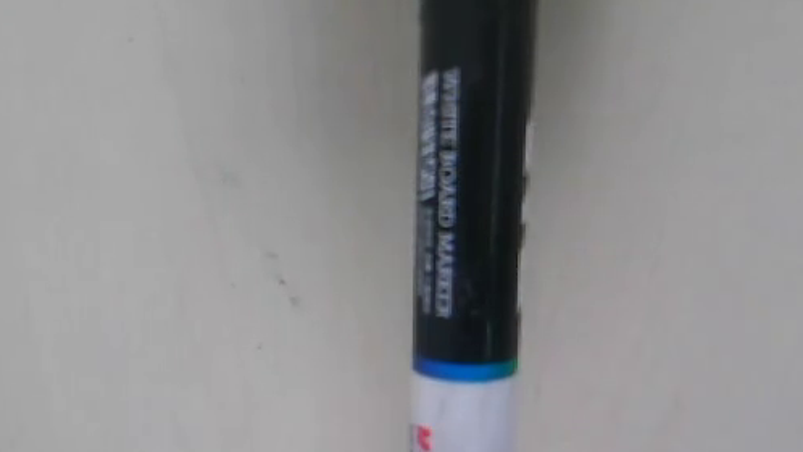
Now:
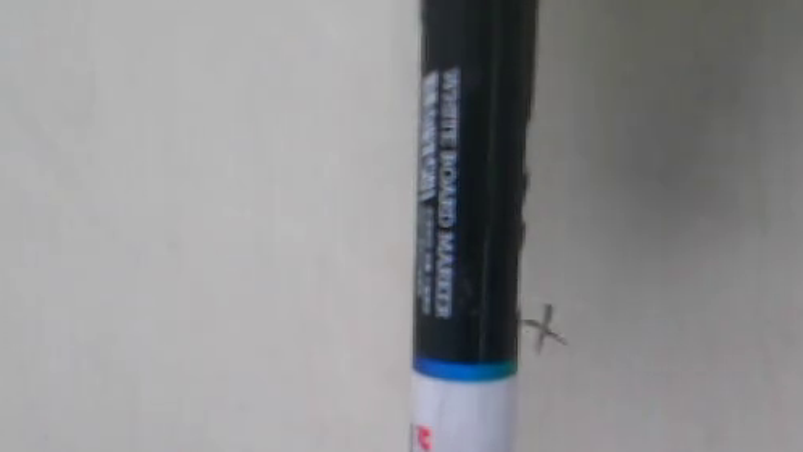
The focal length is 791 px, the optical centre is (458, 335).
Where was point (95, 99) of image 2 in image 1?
out of view
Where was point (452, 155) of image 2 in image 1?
moved
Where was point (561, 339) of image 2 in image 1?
out of view
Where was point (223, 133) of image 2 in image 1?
out of view
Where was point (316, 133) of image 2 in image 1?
out of view
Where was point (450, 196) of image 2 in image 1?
moved
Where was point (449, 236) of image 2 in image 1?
moved
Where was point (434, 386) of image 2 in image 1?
moved
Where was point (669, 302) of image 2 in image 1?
out of view
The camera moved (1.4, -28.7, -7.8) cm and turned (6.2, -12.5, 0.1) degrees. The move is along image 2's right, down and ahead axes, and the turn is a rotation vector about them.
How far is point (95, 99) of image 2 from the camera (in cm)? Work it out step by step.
Same point in image 1: out of view, so can't triangulate
Depth by eye ≈ 17.4 cm
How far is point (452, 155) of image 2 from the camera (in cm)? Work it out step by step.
Same point in image 1: it moved, so can't triangulate
Depth by eye ≈ 9.2 cm
